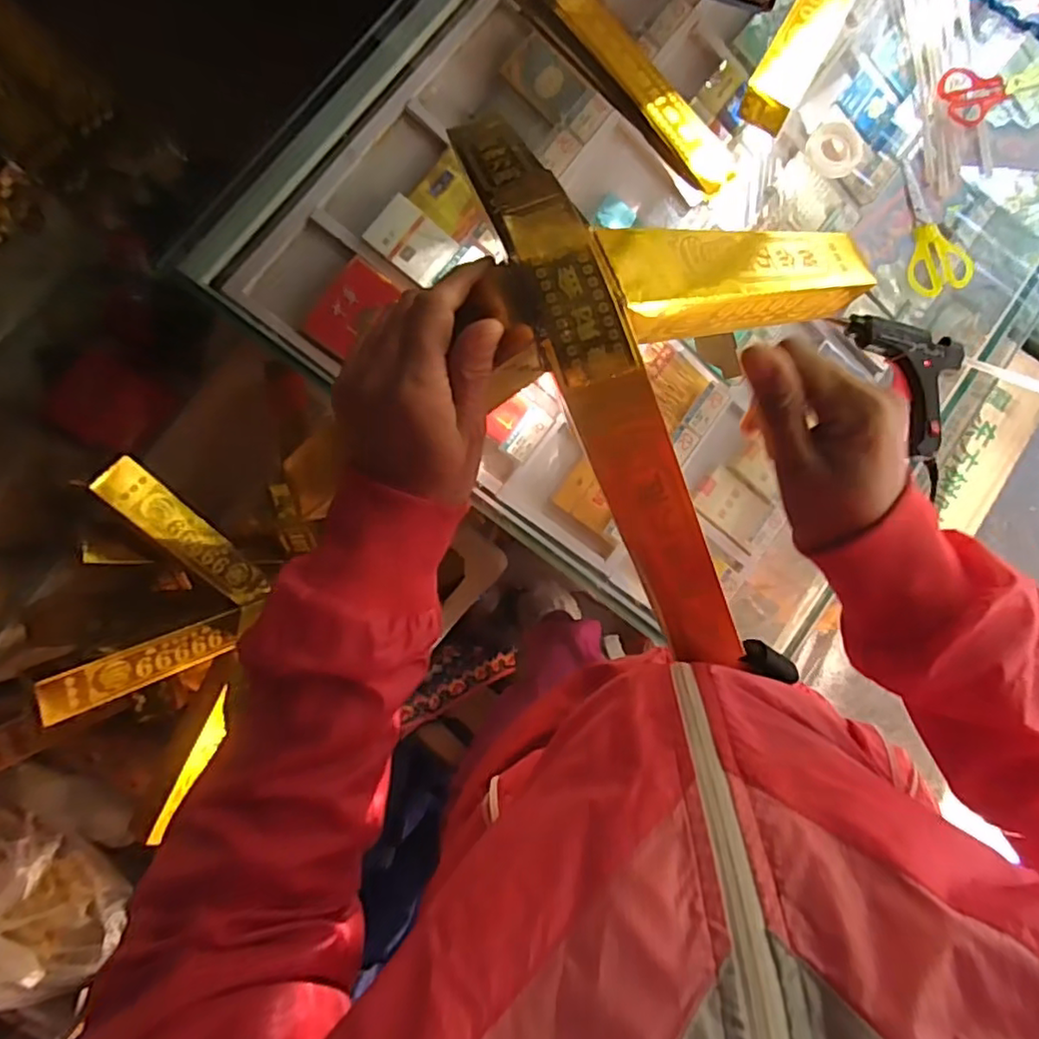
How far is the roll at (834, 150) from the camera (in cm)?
55.9
